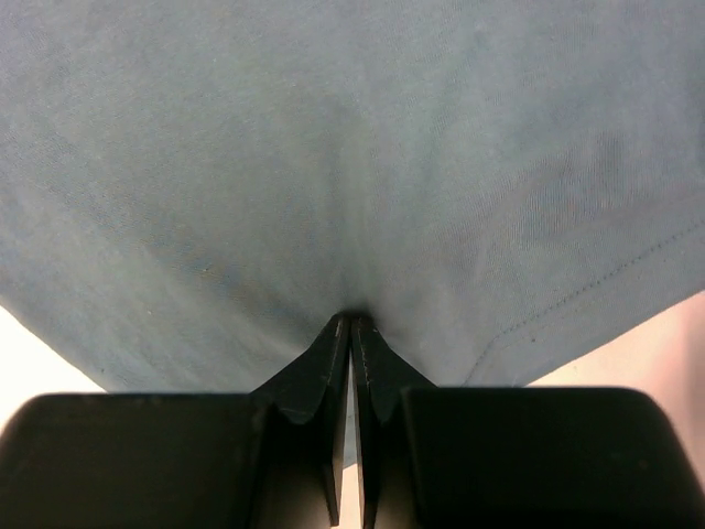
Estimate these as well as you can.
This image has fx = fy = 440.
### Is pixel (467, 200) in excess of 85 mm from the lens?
Yes.

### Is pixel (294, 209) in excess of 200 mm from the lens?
No.

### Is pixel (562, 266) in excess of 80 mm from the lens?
Yes.

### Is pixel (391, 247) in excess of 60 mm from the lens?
Yes.

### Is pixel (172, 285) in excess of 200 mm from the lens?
No.

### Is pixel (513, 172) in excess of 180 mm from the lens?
No.

